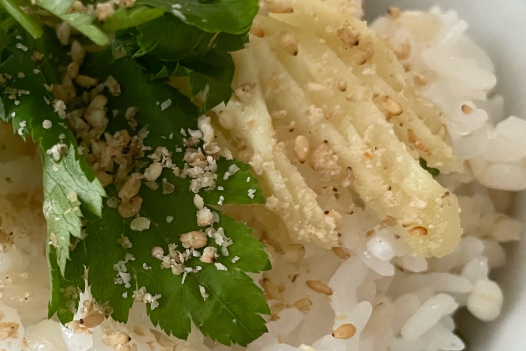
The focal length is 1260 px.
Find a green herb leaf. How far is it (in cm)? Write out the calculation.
Position in the image: (169, 222)
Opposite edges: (125, 58), (207, 335)
Apparent span = √((207 - 125)² + (335 - 58)²) = 289 px
Actual span ≈ 3.6 cm
Distance from the camera = focal length × actual span / apparent span = 1260 × 3.6 / 289 = 15.7 cm
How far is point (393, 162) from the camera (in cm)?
15.9
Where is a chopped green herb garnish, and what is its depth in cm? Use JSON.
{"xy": [63, 71], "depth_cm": 15.8}
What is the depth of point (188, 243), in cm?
15.4
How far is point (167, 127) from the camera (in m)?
0.157
